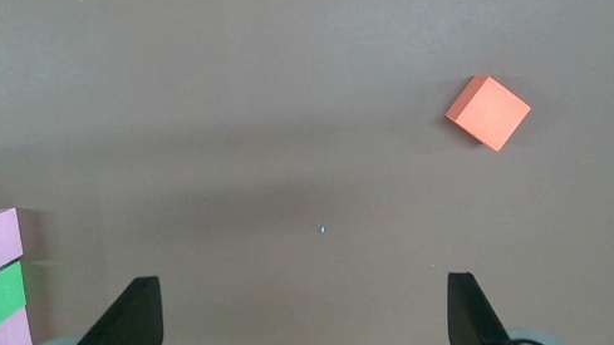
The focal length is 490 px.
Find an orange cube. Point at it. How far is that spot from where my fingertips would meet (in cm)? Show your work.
Where the fingertips would meet: pixel (305, 282), depth ≈ 16.4 cm
Orange cube: pixel (489, 112), depth ≈ 53.3 cm
Ahead = object depth - fingertip depth = 53.3 - 16.4 = 36.9 cm
Right of the fingertips ≈ 17.8 cm
Down from the fingertips ≈ -5.3 cm
Total distance = √(ahead² + right² + down²) = √(36.9² + 17.8² + (-5.3)²) = 41.3 cm
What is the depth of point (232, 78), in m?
0.597
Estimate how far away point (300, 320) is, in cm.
61.9
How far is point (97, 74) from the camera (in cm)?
60.0
